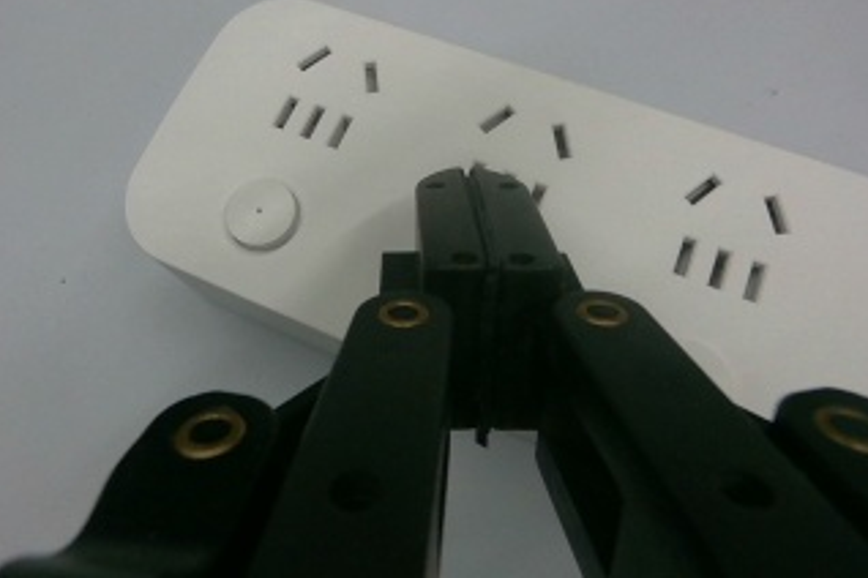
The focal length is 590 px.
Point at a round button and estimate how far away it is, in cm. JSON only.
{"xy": [263, 203], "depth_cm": 11.6}
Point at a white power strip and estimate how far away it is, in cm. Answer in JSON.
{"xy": [817, 276], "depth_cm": 10.6}
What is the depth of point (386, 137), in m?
0.12
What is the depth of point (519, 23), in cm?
16.7
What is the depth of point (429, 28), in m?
0.17
